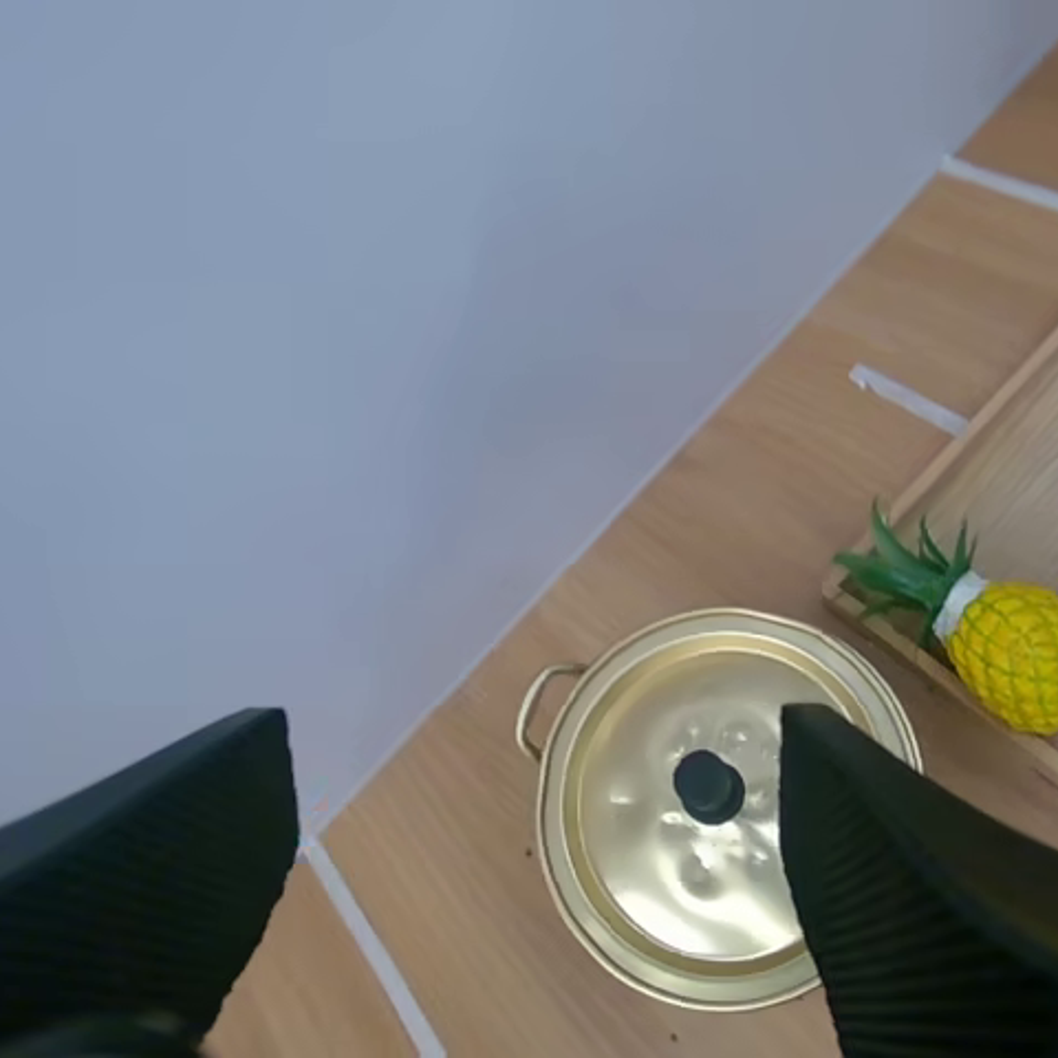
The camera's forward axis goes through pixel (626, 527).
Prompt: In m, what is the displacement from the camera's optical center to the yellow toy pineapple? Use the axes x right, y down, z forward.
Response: (0.170, 0.052, 0.359)

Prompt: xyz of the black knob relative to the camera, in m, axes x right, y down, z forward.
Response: (0.035, 0.107, 0.352)

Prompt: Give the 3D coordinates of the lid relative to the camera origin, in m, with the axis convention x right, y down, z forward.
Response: (0.014, 0.132, 0.378)

